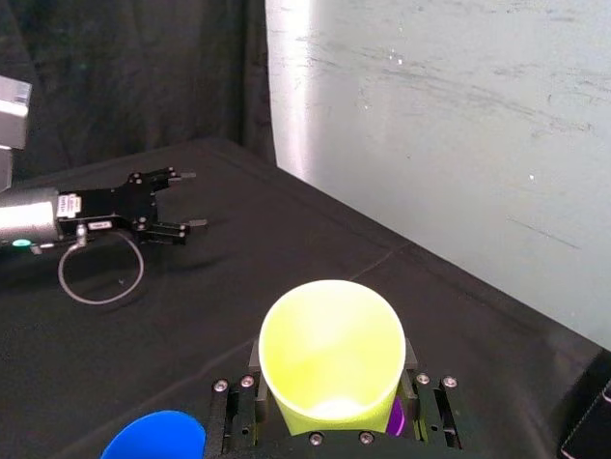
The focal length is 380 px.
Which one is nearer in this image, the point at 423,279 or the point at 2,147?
the point at 2,147

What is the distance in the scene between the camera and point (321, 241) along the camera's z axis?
1.813ft

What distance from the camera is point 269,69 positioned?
970mm

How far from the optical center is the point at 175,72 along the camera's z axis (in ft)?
2.670

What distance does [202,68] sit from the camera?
84.6 cm

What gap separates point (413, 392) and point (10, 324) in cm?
45.3

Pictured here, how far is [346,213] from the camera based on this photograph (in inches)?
24.41

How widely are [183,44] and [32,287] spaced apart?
57.4cm

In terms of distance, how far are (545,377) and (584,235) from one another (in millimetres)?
354

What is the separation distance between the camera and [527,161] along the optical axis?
641mm

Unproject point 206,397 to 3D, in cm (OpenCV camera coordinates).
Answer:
(-9.1, 15.3, 34.3)

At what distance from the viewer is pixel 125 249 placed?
1.736 feet

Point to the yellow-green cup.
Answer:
[331, 347]

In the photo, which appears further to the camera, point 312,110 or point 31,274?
point 312,110

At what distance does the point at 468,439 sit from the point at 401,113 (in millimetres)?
772

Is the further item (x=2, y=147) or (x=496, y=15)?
(x=496, y=15)

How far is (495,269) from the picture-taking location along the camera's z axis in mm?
757

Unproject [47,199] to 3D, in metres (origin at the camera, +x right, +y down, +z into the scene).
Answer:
(-0.260, -0.030, 0.382)
